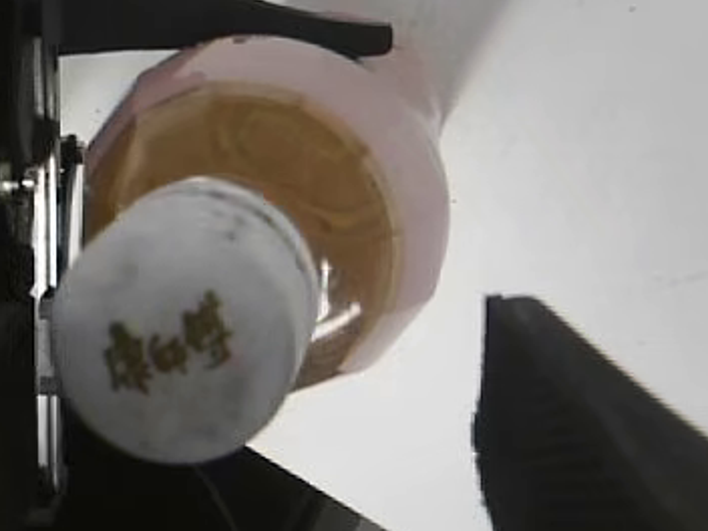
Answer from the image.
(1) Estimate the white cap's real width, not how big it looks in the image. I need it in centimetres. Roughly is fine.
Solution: 3 centimeters
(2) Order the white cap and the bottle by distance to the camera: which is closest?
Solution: the white cap
